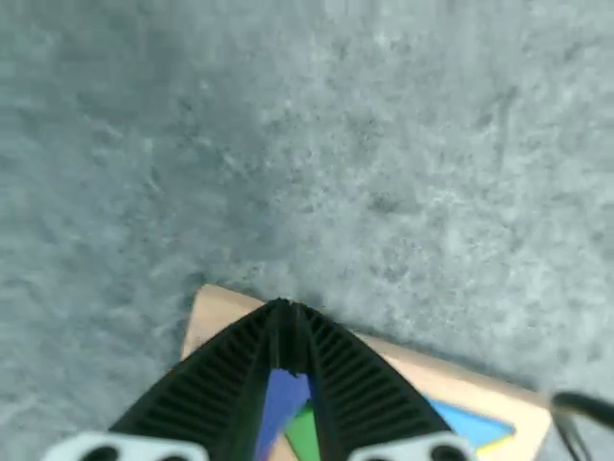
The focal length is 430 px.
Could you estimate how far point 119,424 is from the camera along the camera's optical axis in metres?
0.077

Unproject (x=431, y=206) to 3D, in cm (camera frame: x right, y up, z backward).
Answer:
(3.5, 0.8, -13.6)

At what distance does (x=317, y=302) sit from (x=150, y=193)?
66mm

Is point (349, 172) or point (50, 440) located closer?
point (349, 172)

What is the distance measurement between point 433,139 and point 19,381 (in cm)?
17.5

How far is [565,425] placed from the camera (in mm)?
147

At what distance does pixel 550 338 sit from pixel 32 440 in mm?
197

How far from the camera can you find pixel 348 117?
0.133 meters

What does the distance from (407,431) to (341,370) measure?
2.1 cm

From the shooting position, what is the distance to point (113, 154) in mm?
142

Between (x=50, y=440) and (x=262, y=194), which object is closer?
(x=262, y=194)

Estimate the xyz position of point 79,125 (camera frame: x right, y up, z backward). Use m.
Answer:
(-0.078, 0.034, -0.141)

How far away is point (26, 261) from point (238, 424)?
116mm

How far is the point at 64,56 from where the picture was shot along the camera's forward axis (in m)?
0.137

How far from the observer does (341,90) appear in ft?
0.430

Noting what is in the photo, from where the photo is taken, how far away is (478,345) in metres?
0.144

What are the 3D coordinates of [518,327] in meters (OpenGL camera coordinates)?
(0.065, -0.031, -0.142)

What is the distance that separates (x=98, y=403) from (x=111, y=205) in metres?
0.077

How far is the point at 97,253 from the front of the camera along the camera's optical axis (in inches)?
5.92

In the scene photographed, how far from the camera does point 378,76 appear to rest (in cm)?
12.9

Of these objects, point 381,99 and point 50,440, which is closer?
point 381,99
